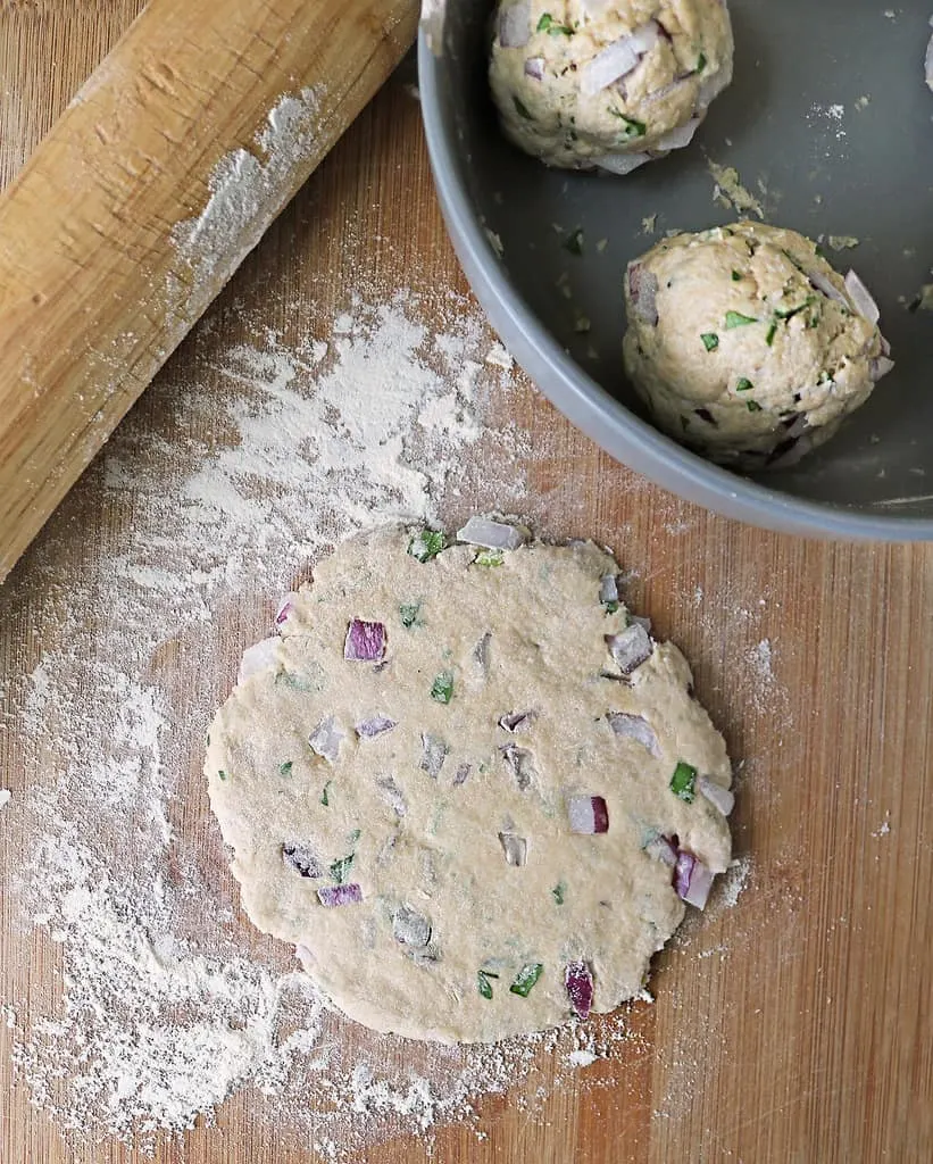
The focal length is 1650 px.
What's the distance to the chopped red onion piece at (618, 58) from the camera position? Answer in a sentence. The camera is separated from the chopped red onion piece at (618, 58) by 36.0 centimeters.
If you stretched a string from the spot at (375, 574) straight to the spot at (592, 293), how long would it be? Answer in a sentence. The estimated distance from the spot at (592, 293) to the spot at (375, 574) is 8.6 centimeters.
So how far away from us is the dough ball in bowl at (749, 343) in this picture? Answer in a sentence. The depth of the dough ball in bowl at (749, 343) is 35.9 centimeters.
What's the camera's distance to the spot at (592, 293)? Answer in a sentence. Along the camera's viewing axis, the spot at (592, 293) is 39.8 centimeters out.
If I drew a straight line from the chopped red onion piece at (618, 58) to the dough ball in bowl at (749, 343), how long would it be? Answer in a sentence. The distance from the chopped red onion piece at (618, 58) to the dough ball in bowl at (749, 343) is 6.9 centimeters.
